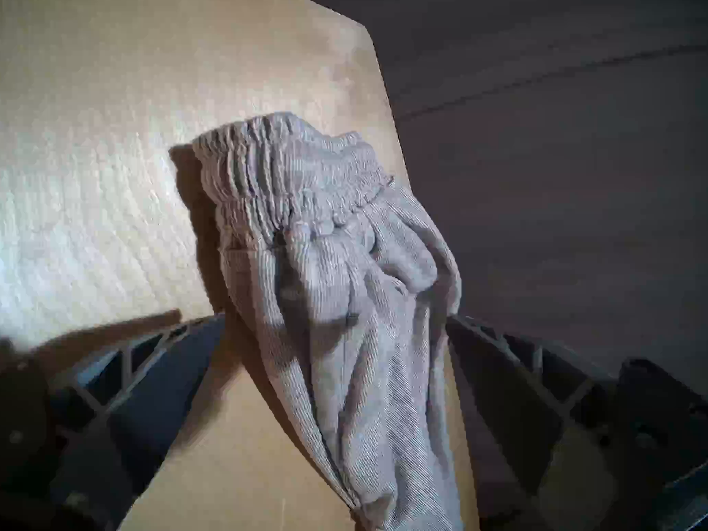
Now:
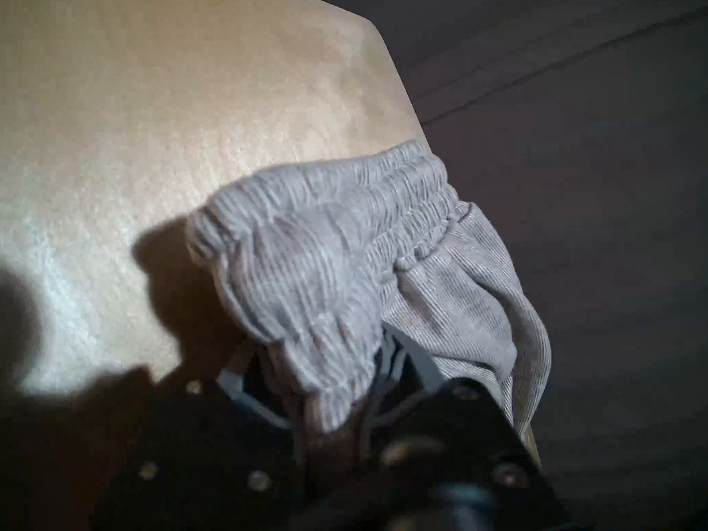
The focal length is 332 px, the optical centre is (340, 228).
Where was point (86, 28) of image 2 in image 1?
[192, 15]
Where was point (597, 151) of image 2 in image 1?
[553, 164]
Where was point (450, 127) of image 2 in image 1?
[427, 126]
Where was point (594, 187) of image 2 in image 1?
[546, 196]
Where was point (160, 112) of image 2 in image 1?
[227, 74]
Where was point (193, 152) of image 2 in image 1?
[242, 100]
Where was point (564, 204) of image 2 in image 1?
[518, 207]
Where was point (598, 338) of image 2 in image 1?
[535, 332]
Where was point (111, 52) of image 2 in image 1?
[204, 33]
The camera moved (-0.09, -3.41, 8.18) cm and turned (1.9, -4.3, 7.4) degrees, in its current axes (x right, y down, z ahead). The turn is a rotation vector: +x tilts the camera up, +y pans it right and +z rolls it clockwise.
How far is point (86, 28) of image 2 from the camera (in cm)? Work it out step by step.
Match in image 1: (192, 15)
Lens distortion: too large to triangulate
Estimated depth ≈ 8.5 cm
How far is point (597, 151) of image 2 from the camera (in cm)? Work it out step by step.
Match in image 1: (553, 164)
Lens distortion: too large to triangulate
Estimated depth ≈ 64.3 cm
